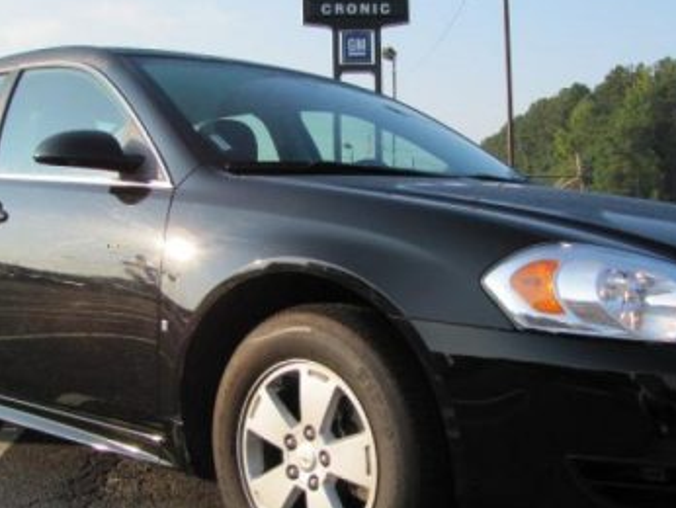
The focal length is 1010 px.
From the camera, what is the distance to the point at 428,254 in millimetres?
2448

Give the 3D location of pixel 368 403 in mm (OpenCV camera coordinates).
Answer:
(73, 362, 2434)

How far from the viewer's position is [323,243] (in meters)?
2.62

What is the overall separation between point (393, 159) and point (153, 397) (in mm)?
1236

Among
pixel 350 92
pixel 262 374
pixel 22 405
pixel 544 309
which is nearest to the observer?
pixel 544 309

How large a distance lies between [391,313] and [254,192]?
0.65m

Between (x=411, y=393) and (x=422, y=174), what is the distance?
121 cm

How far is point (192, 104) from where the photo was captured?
11.0 feet

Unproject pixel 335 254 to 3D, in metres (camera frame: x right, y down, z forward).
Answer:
(-0.01, 0.00, 2.58)

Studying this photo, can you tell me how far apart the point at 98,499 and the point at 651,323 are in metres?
2.08

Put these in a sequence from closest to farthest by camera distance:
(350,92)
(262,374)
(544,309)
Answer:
(544,309)
(262,374)
(350,92)

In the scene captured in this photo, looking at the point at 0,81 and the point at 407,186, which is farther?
the point at 0,81

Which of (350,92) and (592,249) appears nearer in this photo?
(592,249)

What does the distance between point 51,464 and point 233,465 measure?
4.75 ft

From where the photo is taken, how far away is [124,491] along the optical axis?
3.56m

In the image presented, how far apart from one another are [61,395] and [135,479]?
0.57 meters

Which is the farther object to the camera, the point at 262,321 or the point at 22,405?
the point at 22,405

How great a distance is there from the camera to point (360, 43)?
21834mm

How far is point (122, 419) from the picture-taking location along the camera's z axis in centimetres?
309

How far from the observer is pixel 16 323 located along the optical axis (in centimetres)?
342

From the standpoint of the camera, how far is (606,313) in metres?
2.24

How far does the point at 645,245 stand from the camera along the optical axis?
245cm

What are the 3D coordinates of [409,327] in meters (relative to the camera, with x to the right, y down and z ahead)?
(0.17, 0.18, 2.41)
